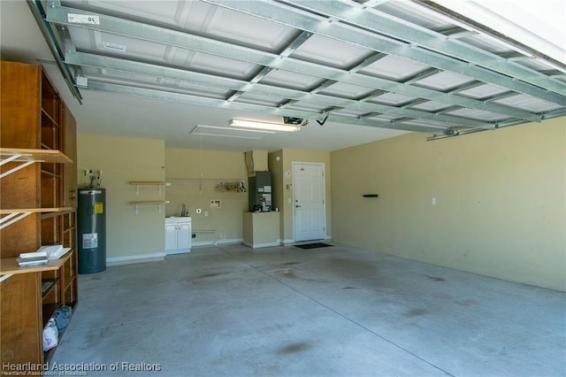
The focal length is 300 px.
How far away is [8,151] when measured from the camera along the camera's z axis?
1.82 m

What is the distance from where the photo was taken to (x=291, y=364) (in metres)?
2.35

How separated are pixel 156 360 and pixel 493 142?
5207mm

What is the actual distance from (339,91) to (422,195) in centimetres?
341

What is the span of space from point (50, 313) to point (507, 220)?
18.9ft

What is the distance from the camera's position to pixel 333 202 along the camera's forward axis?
26.8 ft

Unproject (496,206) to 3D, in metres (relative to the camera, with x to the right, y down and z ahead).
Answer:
(3.23, 0.27, 4.57)

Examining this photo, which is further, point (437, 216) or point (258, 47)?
point (437, 216)

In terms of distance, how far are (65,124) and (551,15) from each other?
3.91 m

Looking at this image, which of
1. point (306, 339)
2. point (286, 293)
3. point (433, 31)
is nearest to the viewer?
point (433, 31)

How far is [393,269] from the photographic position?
17.0 feet

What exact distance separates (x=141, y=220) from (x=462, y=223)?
5918 mm

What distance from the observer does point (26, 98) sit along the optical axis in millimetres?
2236

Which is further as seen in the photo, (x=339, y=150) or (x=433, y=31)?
(x=339, y=150)

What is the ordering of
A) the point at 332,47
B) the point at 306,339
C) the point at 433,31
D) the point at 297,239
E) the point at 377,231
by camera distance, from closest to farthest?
the point at 433,31, the point at 332,47, the point at 306,339, the point at 377,231, the point at 297,239

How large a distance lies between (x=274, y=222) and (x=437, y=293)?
4439mm

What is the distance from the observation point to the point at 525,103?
11.8ft

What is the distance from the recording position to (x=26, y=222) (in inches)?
89.6

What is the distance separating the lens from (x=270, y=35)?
213 cm

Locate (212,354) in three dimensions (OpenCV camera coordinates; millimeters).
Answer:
(-583, 1374, 2500)

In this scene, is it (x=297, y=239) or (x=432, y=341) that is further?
(x=297, y=239)

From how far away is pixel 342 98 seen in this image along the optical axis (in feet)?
11.0

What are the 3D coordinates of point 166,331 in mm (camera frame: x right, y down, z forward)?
(-1127, 1384, 2924)
